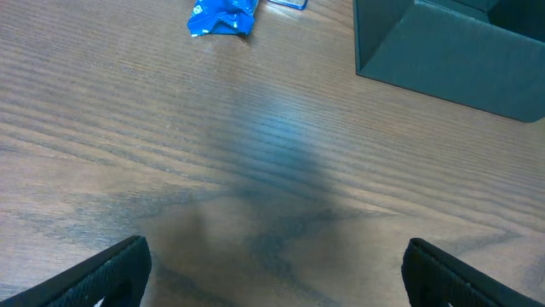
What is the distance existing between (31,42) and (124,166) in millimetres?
117

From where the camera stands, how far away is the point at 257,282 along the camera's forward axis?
0.534 feet

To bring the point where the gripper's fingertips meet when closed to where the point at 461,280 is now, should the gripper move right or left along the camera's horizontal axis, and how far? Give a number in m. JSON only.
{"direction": "right", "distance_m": 0.046}

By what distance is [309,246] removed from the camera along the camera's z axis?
17.9cm

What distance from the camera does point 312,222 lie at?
18.7cm

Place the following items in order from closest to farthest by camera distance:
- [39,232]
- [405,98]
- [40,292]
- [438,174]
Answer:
[40,292]
[39,232]
[438,174]
[405,98]

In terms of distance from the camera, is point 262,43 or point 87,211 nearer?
point 87,211

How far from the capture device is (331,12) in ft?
0.943

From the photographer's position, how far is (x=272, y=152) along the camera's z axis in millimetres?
201

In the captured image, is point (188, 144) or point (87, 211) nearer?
point (87, 211)

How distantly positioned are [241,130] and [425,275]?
0.150m

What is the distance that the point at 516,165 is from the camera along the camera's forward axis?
0.257 meters

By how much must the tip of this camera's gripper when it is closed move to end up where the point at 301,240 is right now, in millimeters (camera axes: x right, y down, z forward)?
(19, 22, 85)

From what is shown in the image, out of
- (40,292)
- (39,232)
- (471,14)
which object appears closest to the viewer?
(40,292)

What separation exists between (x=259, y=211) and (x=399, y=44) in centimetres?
17.0

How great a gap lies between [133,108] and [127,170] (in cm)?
4.5

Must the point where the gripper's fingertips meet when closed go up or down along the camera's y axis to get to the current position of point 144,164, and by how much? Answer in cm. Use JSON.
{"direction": "up", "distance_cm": 2.7}

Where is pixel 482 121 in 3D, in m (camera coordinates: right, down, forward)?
(0.207, -0.032, 0.272)

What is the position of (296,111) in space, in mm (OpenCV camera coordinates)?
(18, -34, 222)

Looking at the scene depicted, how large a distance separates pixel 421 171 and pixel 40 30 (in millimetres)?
310

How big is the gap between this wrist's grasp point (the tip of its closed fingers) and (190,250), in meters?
0.085

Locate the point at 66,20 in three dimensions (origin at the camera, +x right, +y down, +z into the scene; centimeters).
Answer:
(-15.7, -10.1, 20.7)

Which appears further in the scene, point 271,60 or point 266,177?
point 271,60

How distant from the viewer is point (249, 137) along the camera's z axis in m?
0.202

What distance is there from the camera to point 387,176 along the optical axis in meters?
0.217

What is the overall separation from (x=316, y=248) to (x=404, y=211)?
78mm

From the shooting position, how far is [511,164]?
0.256 meters
